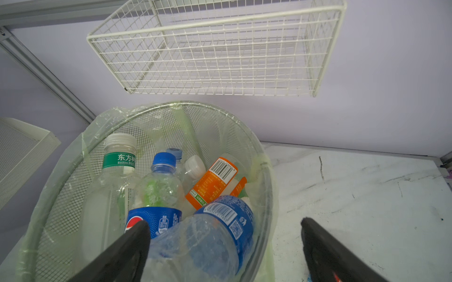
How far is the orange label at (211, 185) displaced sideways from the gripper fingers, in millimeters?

Left 17 millimeters.

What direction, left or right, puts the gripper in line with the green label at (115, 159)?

Left.

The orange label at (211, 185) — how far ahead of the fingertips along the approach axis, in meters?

0.093 meters.

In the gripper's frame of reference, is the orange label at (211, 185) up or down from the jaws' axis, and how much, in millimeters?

Down 54 millimeters.

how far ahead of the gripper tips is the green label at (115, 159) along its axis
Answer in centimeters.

11.6 centimeters.

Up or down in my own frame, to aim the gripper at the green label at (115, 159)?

Down.

